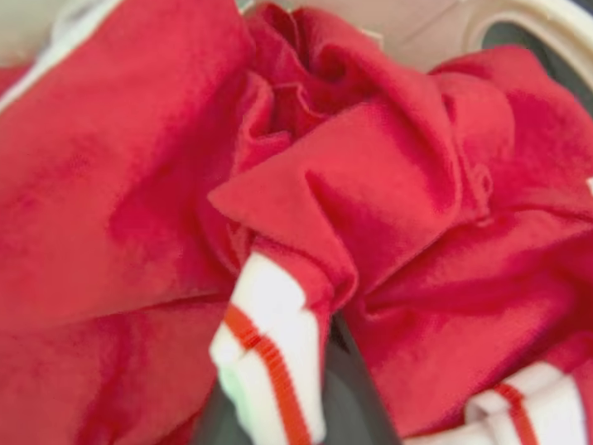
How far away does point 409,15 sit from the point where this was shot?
~12.6 cm

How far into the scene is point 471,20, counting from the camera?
~11.8 cm

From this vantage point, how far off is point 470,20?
~11.8 cm

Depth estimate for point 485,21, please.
~11.6 cm

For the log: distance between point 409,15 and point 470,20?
~1.8 cm

